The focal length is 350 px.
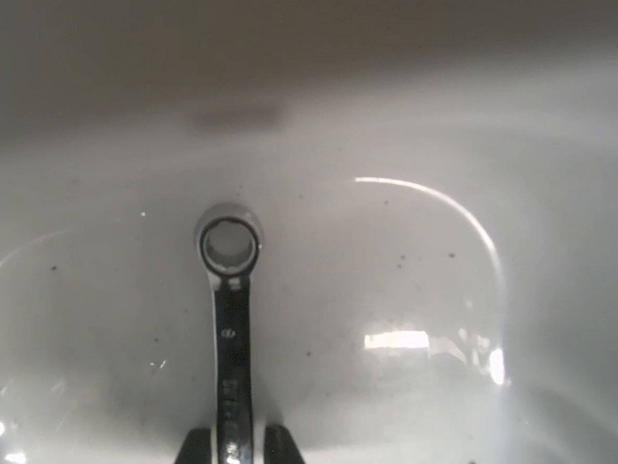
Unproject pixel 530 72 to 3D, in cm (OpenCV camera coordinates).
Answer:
(3.8, -2.7, 7.2)

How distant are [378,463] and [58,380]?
8.5 cm

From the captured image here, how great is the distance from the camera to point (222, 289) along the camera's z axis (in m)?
0.077

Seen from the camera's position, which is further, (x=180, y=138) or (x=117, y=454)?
(x=117, y=454)

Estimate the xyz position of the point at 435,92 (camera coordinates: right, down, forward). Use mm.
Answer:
(22, -24, 71)

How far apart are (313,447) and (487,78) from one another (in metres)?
0.088

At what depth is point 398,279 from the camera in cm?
8.3

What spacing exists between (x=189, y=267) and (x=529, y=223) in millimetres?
70

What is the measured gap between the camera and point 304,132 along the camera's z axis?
2.80 inches

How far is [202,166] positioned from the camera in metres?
0.070

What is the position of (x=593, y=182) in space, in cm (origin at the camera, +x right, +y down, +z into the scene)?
(5.2, -0.9, 7.9)

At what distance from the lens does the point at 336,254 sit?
0.080 meters

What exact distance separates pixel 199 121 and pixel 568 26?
0.067 metres

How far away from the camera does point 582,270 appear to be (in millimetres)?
85

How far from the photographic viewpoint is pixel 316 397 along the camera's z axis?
9.1 cm

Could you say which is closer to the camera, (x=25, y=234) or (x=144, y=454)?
(x=25, y=234)

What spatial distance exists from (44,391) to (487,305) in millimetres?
108

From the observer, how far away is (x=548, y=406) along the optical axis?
97 mm

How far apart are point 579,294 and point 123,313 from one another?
3.90 inches

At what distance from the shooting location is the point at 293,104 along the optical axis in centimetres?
6.9
